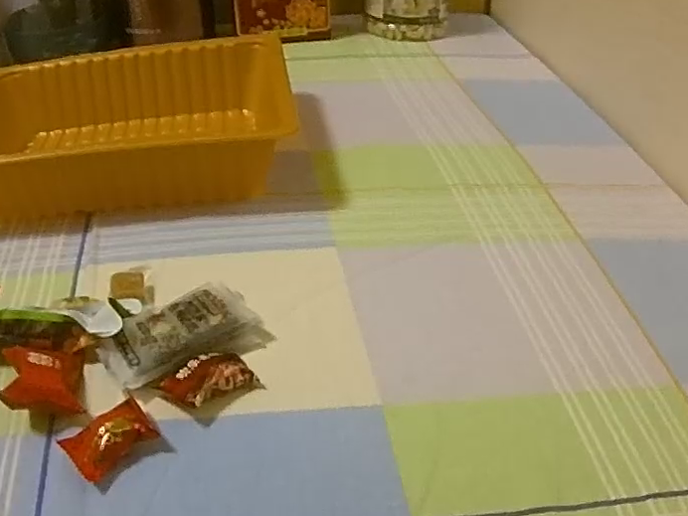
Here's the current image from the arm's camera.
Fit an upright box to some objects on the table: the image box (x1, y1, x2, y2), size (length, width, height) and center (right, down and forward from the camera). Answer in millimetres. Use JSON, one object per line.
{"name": "red snack packet", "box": [58, 395, 160, 484], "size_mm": [41, 26, 16], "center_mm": [-112, 88, 338]}

